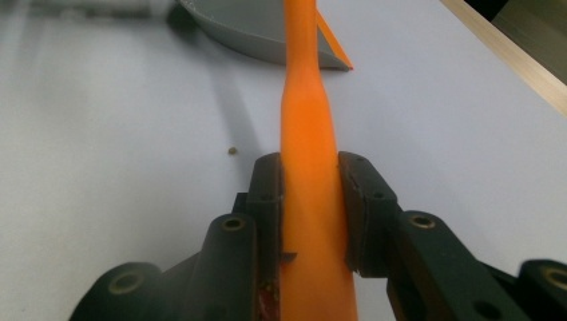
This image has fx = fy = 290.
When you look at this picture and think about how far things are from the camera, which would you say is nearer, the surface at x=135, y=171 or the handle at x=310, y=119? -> The handle at x=310, y=119
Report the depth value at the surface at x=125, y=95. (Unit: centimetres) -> 20.5 centimetres
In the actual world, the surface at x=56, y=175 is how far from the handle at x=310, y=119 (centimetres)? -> 15.1 centimetres
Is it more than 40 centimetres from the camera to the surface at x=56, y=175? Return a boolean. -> False
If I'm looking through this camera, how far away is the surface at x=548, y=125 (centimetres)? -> 25.8 centimetres
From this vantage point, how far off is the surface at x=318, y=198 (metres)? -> 0.089 metres
